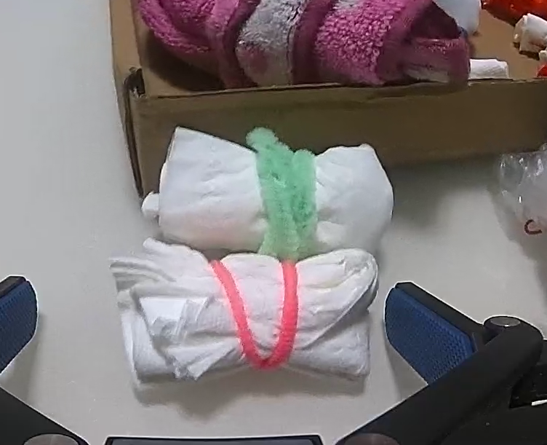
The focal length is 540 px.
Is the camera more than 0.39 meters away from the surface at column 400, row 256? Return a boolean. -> false
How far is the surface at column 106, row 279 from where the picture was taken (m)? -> 0.164 meters
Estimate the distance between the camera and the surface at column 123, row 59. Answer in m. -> 0.153 meters
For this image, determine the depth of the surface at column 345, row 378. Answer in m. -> 0.144 meters
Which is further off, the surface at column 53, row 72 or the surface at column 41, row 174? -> the surface at column 53, row 72
